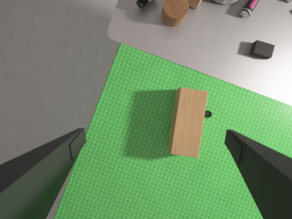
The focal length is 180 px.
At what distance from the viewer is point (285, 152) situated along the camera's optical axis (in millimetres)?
363

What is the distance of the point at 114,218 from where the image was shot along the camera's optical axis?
358mm

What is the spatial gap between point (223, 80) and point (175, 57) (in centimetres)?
10.3

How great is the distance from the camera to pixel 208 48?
0.358m

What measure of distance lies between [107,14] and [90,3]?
0.139 m

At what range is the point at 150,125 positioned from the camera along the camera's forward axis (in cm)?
35.8

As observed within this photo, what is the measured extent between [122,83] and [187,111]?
0.133 metres

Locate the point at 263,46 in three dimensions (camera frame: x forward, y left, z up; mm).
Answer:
(345, -222, 119)

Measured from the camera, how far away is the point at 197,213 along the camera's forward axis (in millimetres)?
361

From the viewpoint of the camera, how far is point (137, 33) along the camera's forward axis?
35.6 centimetres

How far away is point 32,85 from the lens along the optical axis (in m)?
1.233

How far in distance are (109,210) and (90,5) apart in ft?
4.216

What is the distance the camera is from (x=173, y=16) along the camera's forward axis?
0.323 m

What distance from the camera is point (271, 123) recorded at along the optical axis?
1.189 ft

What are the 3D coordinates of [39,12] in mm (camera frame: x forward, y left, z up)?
(1231, 707, 640)

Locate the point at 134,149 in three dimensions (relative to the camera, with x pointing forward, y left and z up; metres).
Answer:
(0.358, 0.023, -0.077)

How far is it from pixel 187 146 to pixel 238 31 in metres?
0.248
